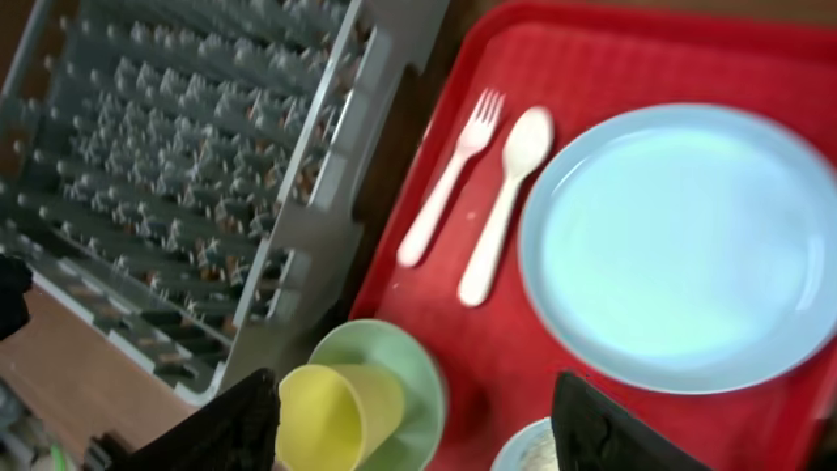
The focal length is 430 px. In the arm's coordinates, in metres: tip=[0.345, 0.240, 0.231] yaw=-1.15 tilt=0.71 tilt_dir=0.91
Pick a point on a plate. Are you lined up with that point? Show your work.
Plate: at (678, 250)
Where the gripper would land if it went straight down: (538, 338)
Offset right in the image: about 0.094 m
Offset up in the image: about 0.059 m
Image right, in the arm's axes = (cos(yaw), sin(yaw)) = (cos(-1.15), sin(-1.15)) = (0.408, -0.913)
Image up, in the arm's axes = (-sin(yaw), cos(yaw)) = (0.913, 0.408)
Move = offset right * image right + offset up * image up = 0.094 * (0.408, -0.913) + 0.059 * (0.913, 0.408) = (0.092, -0.062) m
New position = tip + move = (0.345, 0.240) + (0.092, -0.062) = (0.437, 0.178) m
Distance to move = sqrt(0.092^2 + (-0.062)^2) = 0.111 m
Lined up (within 0.02 m)? 0.111 >= 0.02, so no
